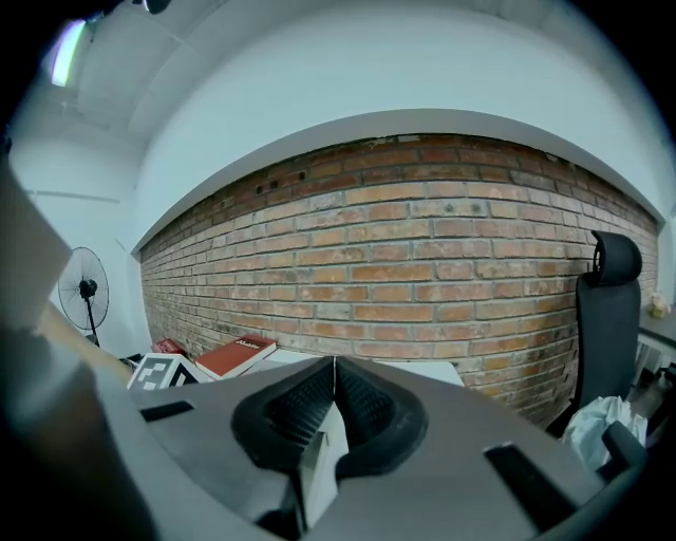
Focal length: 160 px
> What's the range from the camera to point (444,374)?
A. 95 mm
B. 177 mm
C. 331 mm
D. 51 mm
C.
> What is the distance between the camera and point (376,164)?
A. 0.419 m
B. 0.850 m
A.
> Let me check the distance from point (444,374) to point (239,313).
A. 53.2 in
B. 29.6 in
B.
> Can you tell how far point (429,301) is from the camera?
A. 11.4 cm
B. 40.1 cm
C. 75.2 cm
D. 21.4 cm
B.
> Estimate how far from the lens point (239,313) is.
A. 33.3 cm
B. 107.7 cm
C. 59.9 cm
C.
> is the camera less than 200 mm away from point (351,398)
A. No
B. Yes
B.
